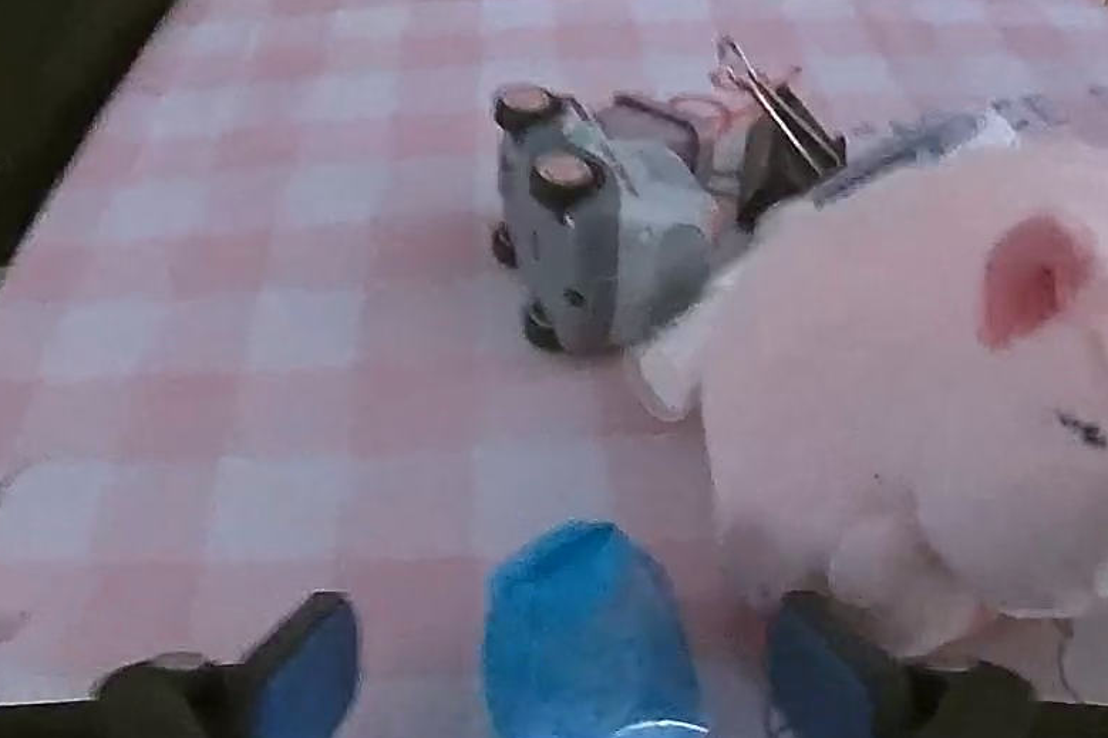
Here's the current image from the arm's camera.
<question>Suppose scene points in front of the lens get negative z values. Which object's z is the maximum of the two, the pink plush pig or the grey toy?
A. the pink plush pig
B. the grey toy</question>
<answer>A</answer>
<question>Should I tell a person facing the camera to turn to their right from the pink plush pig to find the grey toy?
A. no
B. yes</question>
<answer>B</answer>
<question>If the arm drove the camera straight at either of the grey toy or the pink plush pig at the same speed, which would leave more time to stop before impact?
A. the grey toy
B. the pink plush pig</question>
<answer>A</answer>
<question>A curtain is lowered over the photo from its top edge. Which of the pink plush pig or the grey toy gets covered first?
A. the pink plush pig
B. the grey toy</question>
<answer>B</answer>
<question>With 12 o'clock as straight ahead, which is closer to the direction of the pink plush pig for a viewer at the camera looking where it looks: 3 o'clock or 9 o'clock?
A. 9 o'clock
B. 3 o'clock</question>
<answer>B</answer>
